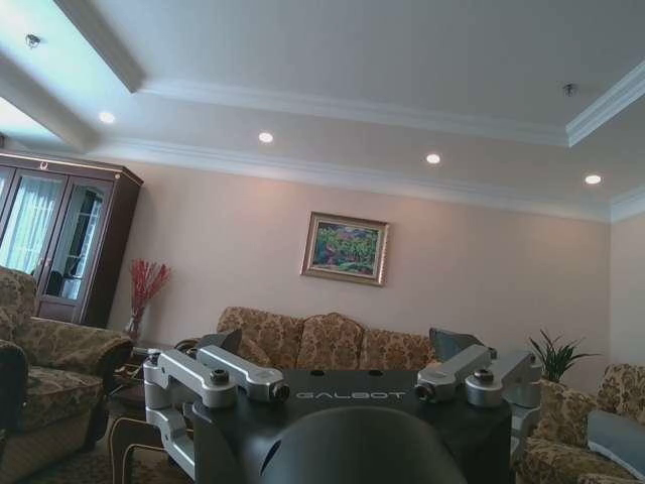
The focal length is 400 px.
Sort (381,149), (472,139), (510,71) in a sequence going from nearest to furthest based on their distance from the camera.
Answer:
1. (510,71)
2. (472,139)
3. (381,149)

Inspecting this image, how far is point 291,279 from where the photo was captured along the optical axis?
12.245ft

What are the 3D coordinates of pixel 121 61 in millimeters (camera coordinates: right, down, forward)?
(-1418, -1330, 2829)

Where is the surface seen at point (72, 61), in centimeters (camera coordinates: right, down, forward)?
(-175.6, -131.5, 279.4)

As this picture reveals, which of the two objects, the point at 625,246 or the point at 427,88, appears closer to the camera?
the point at 427,88

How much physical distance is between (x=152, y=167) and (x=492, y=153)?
3200 mm

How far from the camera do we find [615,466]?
1817 mm

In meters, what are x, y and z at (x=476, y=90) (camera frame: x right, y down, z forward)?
(1.070, -1.038, 2.631)

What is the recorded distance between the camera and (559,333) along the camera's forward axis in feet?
11.751

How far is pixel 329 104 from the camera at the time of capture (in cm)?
300.7

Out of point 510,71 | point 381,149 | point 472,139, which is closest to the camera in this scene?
point 510,71

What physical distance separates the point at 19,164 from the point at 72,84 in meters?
1.040

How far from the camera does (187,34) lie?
249.7 centimetres

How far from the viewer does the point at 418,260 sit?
3743mm

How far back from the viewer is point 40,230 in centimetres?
349.3

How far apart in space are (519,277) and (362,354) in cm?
169.2

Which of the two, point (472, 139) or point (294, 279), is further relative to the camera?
point (294, 279)

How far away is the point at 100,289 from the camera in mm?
3485

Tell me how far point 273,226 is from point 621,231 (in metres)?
3.287

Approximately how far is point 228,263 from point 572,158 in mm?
3090

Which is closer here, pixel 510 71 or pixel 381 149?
pixel 510 71

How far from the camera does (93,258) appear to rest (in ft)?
11.160

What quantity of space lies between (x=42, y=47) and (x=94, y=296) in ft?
6.423
